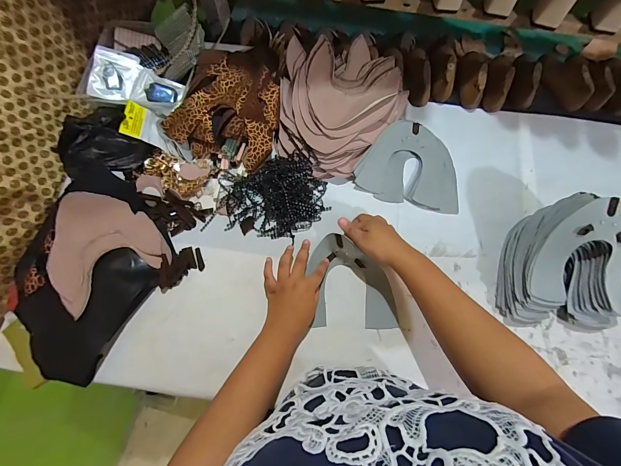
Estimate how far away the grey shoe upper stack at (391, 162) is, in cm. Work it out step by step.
Opposite edges: (354, 171), (455, 170)
Physical size ≈ 18.7 cm
Size in the image = √((455 − 354)² + (171 − 170)²) = 101 px
Focal length ≈ 300 px
Distance = focal length × physical size ÷ size in the image = 300 × 18.7 ÷ 101 = 55.5 cm
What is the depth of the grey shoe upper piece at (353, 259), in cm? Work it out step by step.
Opposite edges: (326, 235), (325, 325)
Physical size ≈ 14.4 cm
Size in the image = √((326 − 325)² + (325 − 235)²) = 90 px
Distance = focal length × physical size ÷ size in the image = 300 × 14.4 ÷ 90 = 48.0 cm
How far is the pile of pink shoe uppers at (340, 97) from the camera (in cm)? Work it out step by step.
Opposite edges: (324, 34), (324, 179)
Physical size ≈ 27.5 cm
Size in the image = 179 − 34 = 145 px
Distance = focal length × physical size ÷ size in the image = 300 × 27.5 ÷ 145 = 56.9 cm
